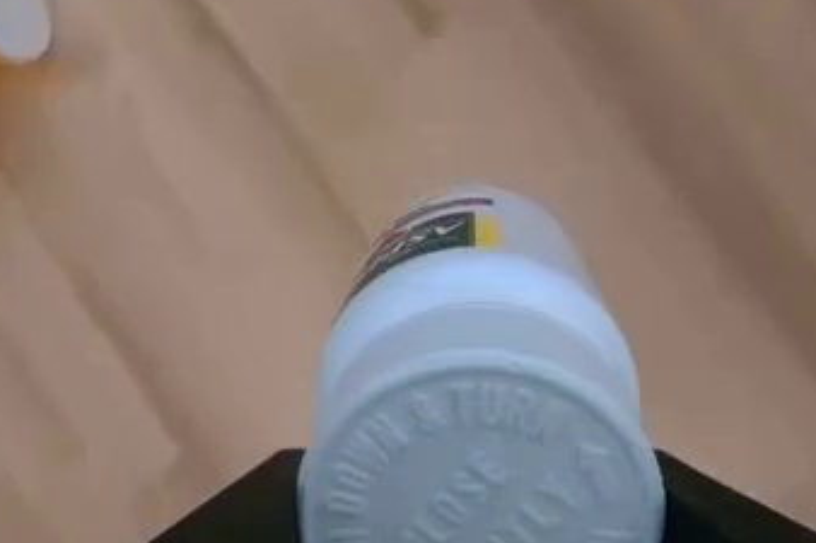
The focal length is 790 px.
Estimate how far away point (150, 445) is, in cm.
38.6
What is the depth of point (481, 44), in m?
0.34
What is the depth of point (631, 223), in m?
0.33
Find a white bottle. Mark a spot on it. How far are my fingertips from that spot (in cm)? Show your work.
Where the fingertips would meet: at (476, 478), depth ≈ 10.9 cm
White bottle: at (481, 474), depth ≈ 8.5 cm
Forward = object depth - fingertip depth = 8.5 - 10.9 = -2.4 cm
Right of the fingertips ≈ -0.2 cm
Down from the fingertips ≈ -0.4 cm
Distance = √(forward² + right² + down²) = √((-2.4)² + (-0.2)² + (-0.4)²) = 2.4 cm
